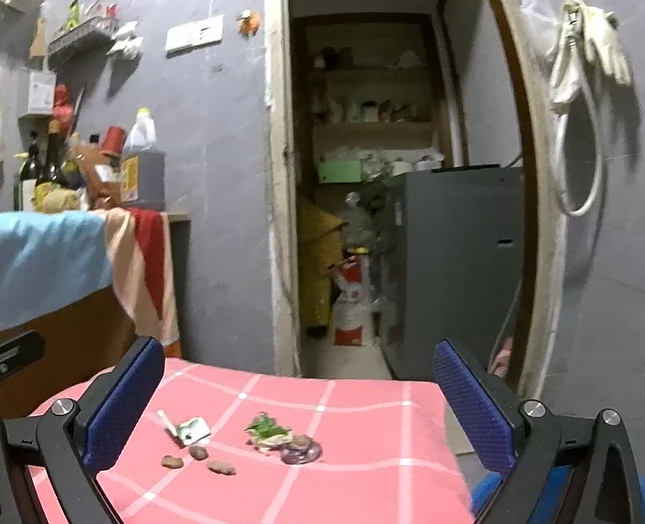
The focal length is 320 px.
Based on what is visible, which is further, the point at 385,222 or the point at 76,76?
the point at 385,222

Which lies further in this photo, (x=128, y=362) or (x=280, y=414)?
(x=280, y=414)

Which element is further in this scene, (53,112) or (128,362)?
(53,112)

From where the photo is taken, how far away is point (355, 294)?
5.464 ft

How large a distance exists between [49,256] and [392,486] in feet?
1.557

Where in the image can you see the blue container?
(644, 499)

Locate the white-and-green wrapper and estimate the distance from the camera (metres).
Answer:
[191,430], 0.310 metres

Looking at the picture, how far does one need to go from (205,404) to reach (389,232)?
3.665ft

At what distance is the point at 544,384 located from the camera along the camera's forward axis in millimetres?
744

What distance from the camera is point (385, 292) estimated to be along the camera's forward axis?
4.899 feet

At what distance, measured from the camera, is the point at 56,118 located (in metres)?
0.659

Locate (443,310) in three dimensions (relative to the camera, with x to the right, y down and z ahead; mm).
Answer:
(443, 178, 1108)

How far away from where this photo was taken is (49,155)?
55.7cm

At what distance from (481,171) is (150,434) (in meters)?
1.187

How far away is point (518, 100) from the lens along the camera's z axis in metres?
0.733

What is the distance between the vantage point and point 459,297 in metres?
1.098

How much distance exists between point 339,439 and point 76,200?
68.5 cm

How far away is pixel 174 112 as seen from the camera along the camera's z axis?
0.711 m

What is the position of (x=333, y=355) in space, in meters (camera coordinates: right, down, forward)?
(0.059, 0.477, 1.602)
